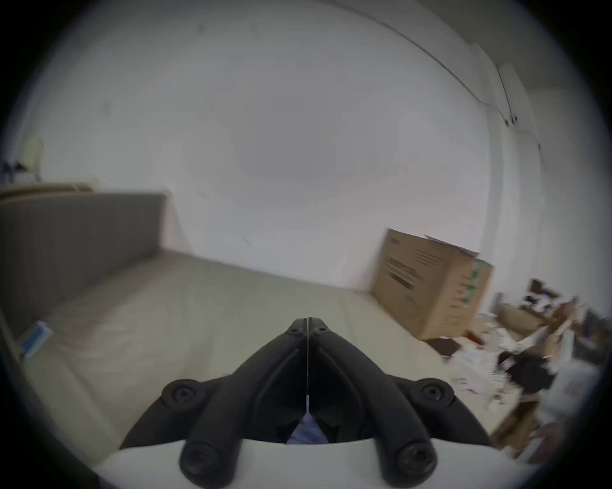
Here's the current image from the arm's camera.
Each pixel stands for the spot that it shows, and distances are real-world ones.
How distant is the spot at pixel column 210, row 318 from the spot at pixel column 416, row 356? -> 851 millimeters
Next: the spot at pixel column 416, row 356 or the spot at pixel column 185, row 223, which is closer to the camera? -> The spot at pixel column 416, row 356
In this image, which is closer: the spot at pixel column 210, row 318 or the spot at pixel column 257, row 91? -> The spot at pixel column 210, row 318
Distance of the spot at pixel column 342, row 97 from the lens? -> 990 millimeters
